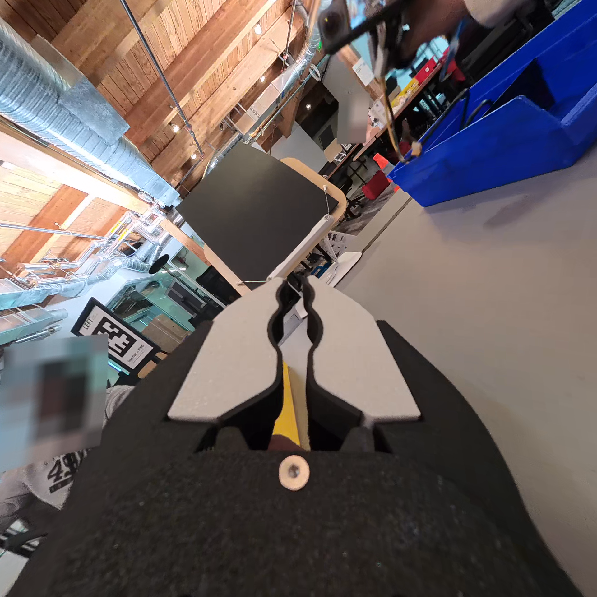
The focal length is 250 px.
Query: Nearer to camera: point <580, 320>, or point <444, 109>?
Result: point <580, 320>
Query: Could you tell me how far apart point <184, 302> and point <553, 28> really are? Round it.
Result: 2.1 m
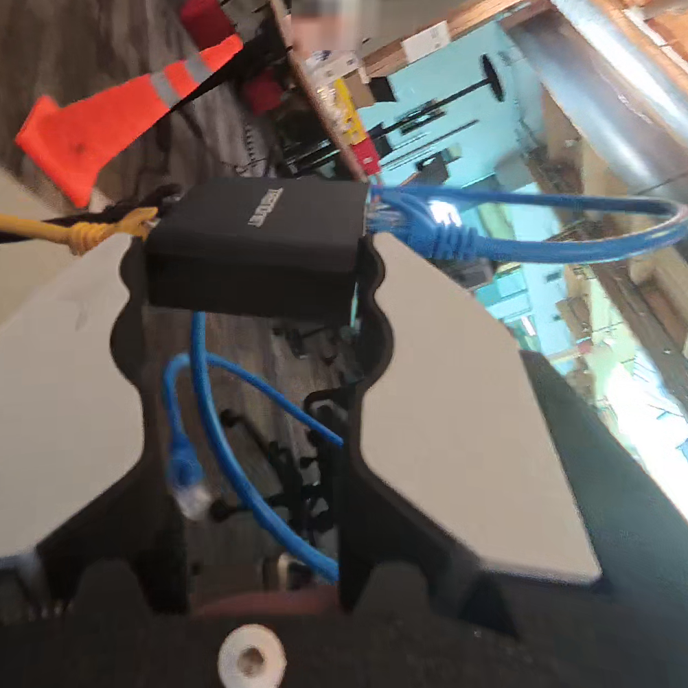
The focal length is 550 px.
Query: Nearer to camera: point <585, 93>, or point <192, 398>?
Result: point <192, 398>
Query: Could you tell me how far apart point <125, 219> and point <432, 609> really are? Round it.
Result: 0.1 m
